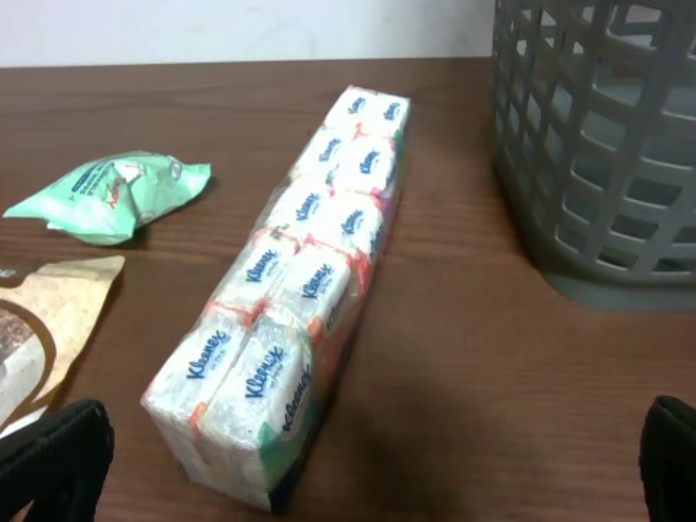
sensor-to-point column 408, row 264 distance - 32.5 cm
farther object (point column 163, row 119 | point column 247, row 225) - point column 163, row 119
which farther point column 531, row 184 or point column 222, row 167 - point column 222, row 167
